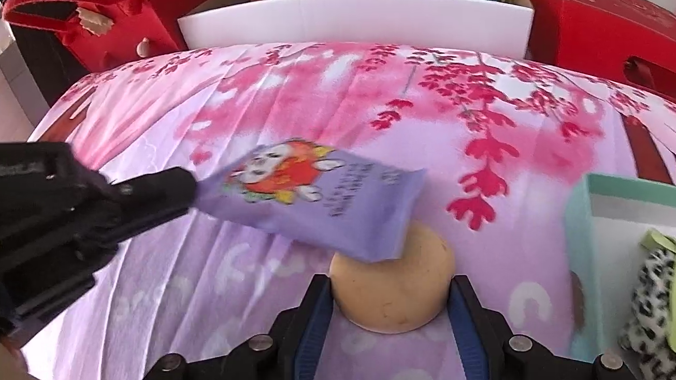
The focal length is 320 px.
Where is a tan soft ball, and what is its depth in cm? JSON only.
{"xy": [391, 290], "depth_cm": 11.3}
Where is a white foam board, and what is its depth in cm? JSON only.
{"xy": [355, 15], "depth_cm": 26.7}
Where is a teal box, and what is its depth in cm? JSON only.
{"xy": [640, 191], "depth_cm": 12.4}
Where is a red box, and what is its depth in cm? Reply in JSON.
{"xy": [630, 41], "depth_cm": 24.9}
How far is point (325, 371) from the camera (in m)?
0.110
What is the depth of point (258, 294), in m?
0.130
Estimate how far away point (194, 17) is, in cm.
29.2
